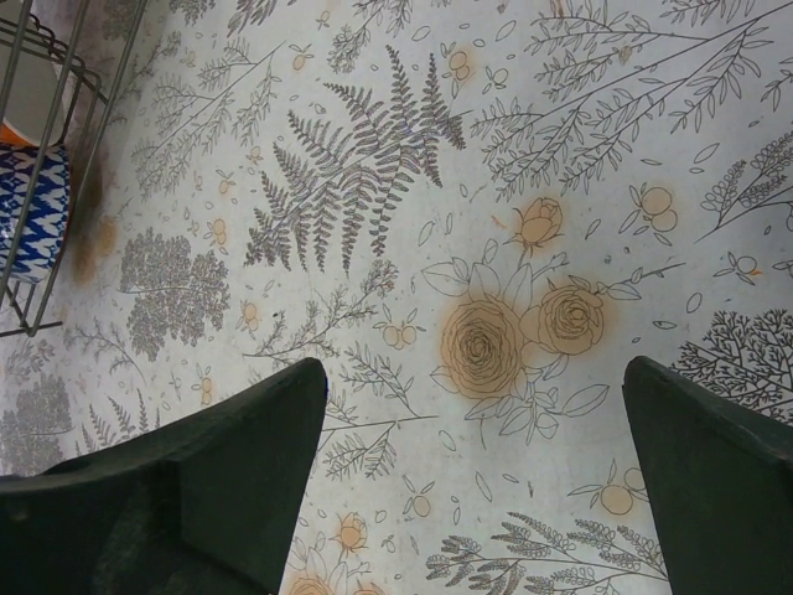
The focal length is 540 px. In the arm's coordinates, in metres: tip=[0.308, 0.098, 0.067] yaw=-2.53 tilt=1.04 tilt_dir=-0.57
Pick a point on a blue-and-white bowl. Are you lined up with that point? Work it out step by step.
Blue-and-white bowl: at (14, 158)
Going straight down, the gripper lands at: (566, 359)
Error right in the image ≈ -0.365 m
Error up in the image ≈ 0.126 m
Image right, in the arm's axes = (cos(yaw), sin(yaw)) = (cos(-2.53), sin(-2.53)) = (-0.819, -0.574)
Image up, in the arm's axes = (-sin(yaw), cos(yaw)) = (0.574, -0.819)
Move = error right × image right + error up × image up = -0.365 × (-0.819, -0.574) + 0.126 × (0.574, -0.819) = (0.371, 0.106) m
New position = tip + move = (0.308, 0.098) + (0.371, 0.106) = (0.679, 0.204) m
Distance to move = √(0.371² + 0.106²) = 0.386 m
Lined up (within 0.02 m)? 0.386 ≥ 0.02, so no
